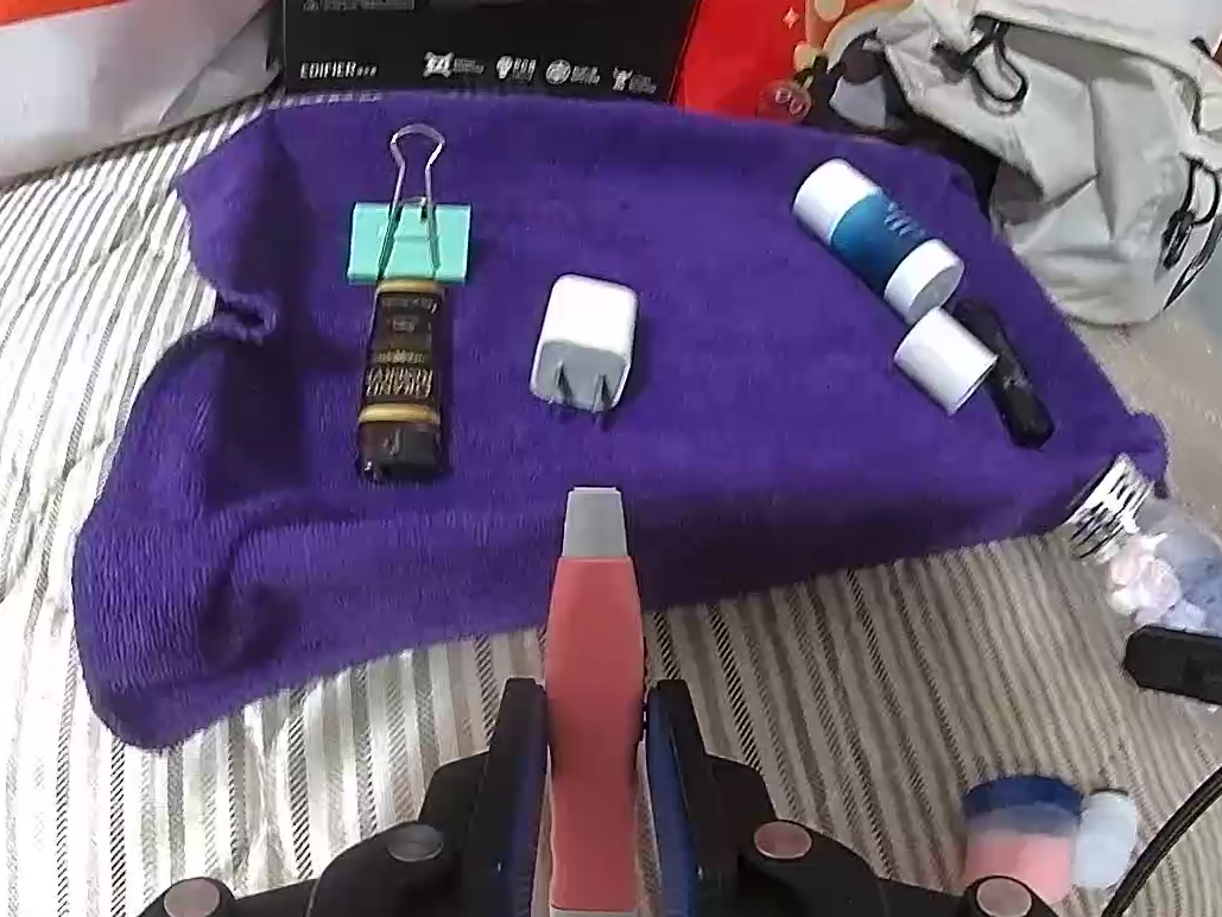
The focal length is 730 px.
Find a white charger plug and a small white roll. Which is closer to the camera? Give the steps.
White charger plug: pixel (584, 346), depth ≈ 20.4 cm
Small white roll: pixel (944, 360), depth ≈ 24.5 cm
Comparison: 20.4 < 24.5
Closer to the camera: white charger plug
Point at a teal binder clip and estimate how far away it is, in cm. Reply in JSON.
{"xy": [412, 241], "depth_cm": 23.4}
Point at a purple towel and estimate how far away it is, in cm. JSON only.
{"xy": [725, 453], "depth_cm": 22.4}
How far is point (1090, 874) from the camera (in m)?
0.155
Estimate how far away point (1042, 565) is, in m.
0.232
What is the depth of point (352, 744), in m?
0.159
